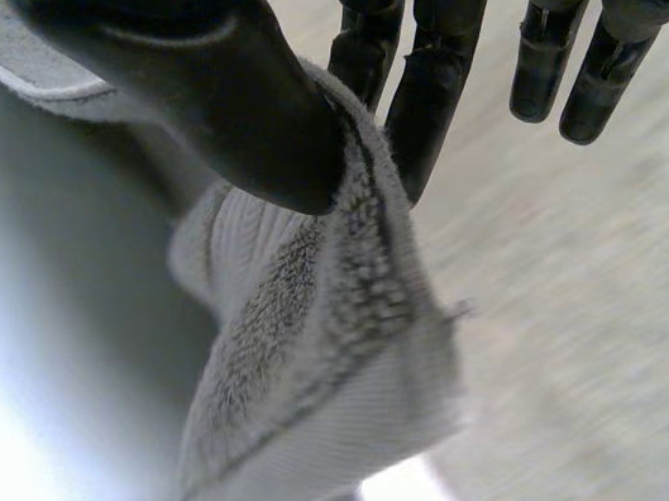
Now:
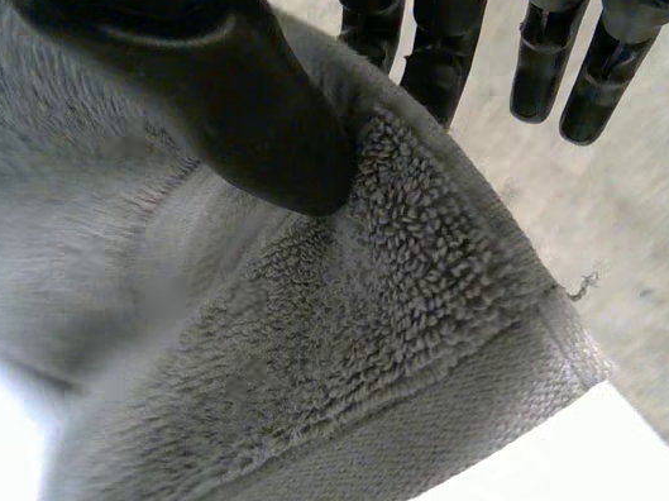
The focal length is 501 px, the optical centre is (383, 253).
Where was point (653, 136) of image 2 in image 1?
[578, 331]
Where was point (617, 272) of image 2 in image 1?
[533, 475]
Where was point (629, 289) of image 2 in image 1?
[544, 497]
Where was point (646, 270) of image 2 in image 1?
[564, 478]
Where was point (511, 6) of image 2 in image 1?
[444, 168]
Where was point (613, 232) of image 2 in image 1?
[532, 428]
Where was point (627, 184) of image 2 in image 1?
[550, 378]
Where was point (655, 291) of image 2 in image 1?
out of view
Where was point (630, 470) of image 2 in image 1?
out of view
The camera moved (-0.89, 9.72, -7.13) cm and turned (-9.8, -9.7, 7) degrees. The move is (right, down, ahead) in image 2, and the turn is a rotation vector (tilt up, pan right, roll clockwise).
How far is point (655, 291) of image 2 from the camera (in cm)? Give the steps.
Same point in image 1: out of view, so can't triangulate
Depth: about 56.8 cm
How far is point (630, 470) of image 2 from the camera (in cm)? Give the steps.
Same point in image 1: out of view, so can't triangulate
Depth: about 49.0 cm
